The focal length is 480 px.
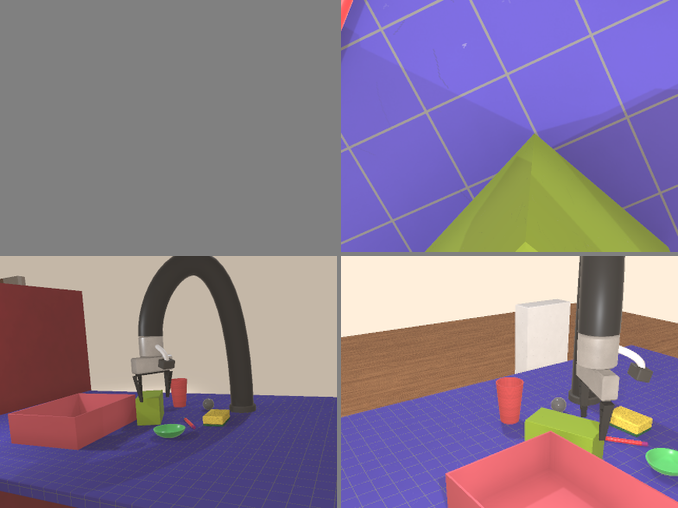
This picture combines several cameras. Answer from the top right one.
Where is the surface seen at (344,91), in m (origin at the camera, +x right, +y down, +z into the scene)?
(-0.062, -0.013, 0.186)

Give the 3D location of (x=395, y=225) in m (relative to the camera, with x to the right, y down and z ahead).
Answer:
(-0.046, 0.040, 0.199)

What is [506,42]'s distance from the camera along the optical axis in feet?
0.577

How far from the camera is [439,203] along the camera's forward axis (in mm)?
195

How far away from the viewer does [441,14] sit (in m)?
0.175

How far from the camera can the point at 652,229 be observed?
0.629 feet

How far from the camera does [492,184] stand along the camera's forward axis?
181 millimetres

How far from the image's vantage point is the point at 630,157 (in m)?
0.184

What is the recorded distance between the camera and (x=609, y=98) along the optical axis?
0.586 feet

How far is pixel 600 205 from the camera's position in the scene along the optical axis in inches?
6.66

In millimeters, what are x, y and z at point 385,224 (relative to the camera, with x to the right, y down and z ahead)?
(-50, 40, 199)

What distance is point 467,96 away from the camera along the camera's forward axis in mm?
183
